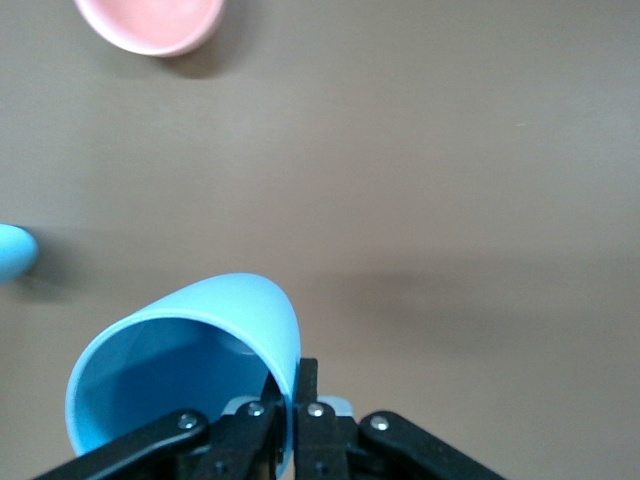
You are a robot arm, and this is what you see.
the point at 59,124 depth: 16 in
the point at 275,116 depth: 16 in
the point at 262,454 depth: 4 in
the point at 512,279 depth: 16 in
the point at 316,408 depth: 5 in
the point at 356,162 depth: 16 in
